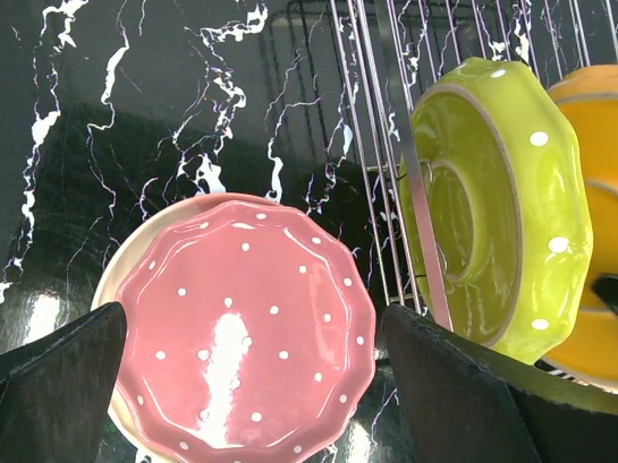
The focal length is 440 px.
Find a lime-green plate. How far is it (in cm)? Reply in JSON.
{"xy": [497, 145], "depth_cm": 21.7}
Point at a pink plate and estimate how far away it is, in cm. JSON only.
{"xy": [245, 374], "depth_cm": 32.6}
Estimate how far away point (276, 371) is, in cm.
33.1
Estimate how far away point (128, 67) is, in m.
0.34
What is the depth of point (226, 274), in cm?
32.4
